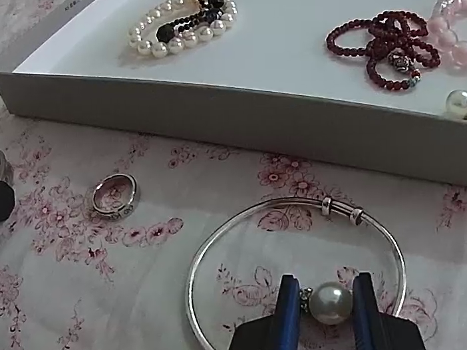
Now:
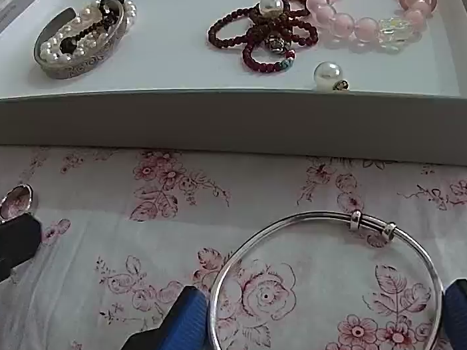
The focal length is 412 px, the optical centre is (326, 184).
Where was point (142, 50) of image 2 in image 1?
[252, 48]
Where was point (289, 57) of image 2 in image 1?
[415, 77]
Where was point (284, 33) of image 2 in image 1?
[408, 52]
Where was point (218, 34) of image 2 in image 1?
[337, 42]
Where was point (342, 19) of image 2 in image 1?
[464, 47]
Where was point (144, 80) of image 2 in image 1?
[259, 80]
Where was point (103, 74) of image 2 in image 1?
[210, 67]
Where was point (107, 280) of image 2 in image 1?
[231, 290]
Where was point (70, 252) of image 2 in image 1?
[183, 256]
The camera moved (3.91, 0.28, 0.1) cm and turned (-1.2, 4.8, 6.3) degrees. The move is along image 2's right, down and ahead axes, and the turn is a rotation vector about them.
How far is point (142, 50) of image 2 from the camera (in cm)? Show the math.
Same point in image 1: (252, 48)
Lens distortion: too large to triangulate
Estimated depth ≈ 21.5 cm
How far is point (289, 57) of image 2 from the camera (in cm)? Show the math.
Same point in image 1: (415, 77)
Lens distortion: too large to triangulate
Estimated depth ≈ 19.7 cm
